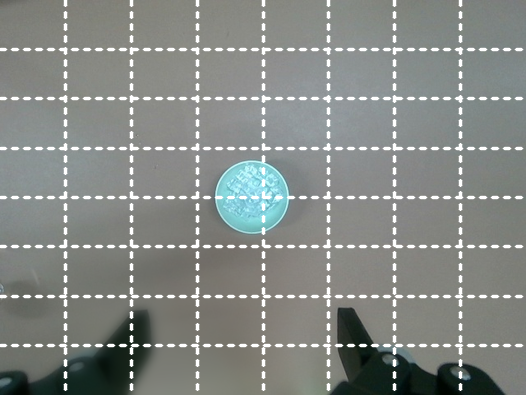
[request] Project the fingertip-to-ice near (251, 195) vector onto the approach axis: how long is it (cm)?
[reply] 44
